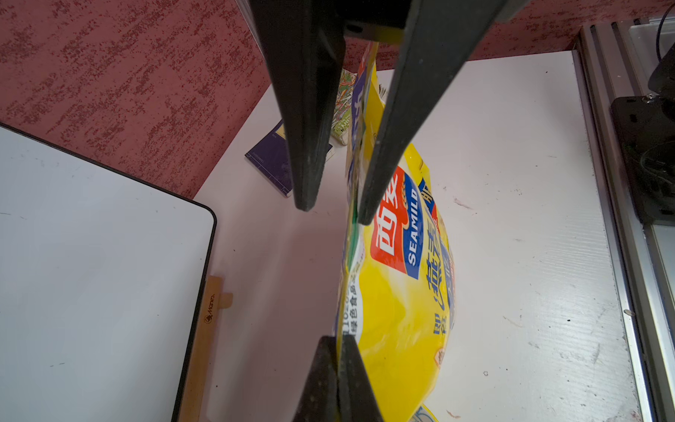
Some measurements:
<question>Any idea how far the point at (466, 362) is from the point at (169, 284)? Answer in centimetres. A rough figure will do. Tell me briefly.</question>
<answer>Approximately 38 centimetres.</answer>
<question>Any idea how far the point at (251, 203) is from the point at (548, 290)? Answer in centimetres. A rough figure will do. Tell me briefly.</question>
<answer>Approximately 48 centimetres.</answer>
<question>Any idea how far the point at (411, 104) is from the point at (174, 390)? Answer in centimetres. A rough figure will do. Tell me briefly.</question>
<answer>Approximately 38 centimetres.</answer>
<question>Range to the point at (411, 104)? Answer in centimetres. A rough figure will do. Tell me briefly.</question>
<answer>Depth: 7 centimetres.</answer>
<question>Depth to the point at (466, 362), please. Answer in centimetres. A rough figure will do. Tell me briefly.</question>
<answer>About 28 centimetres from the camera.</answer>
<question>What's the depth to the point at (548, 290)? Answer in centimetres. A rough figure will do. Tell me briefly.</question>
<answer>Looks like 29 centimetres.</answer>
<question>At what distance from the camera does the point at (251, 203) appear? Answer in centimetres. A rough figure will do. Tell me briefly.</question>
<answer>About 50 centimetres from the camera.</answer>
<question>Say which is more distant from the camera: the point at (169, 284) or the point at (562, 268). Tell me briefly.</question>
<answer>The point at (169, 284) is deeper.</answer>
